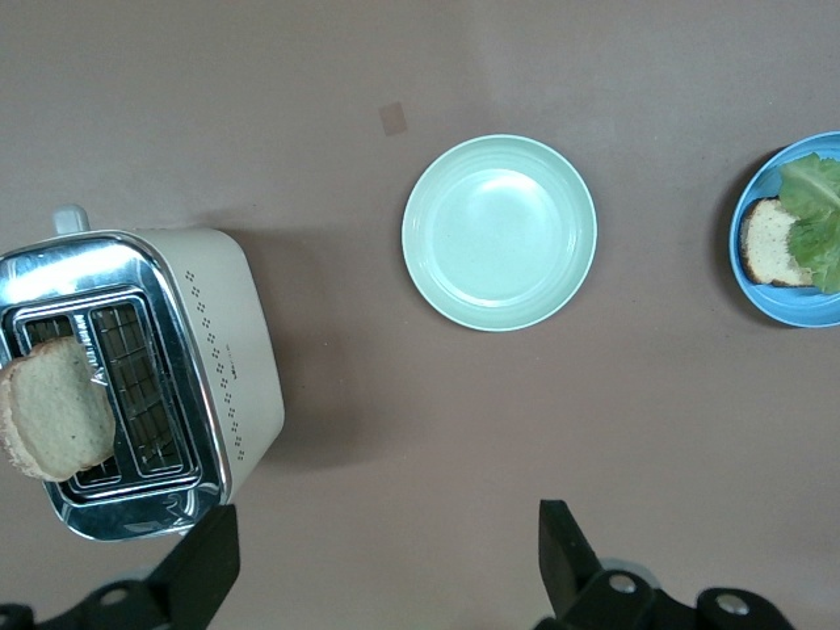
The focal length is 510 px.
1. Give me the width of the mint-green plate, please. I need it in millimetres.
198
2. Can you measure the mint-green plate at pixel column 500, row 229 to the bread slice at pixel column 57, row 416? I need it in millimetres.
423
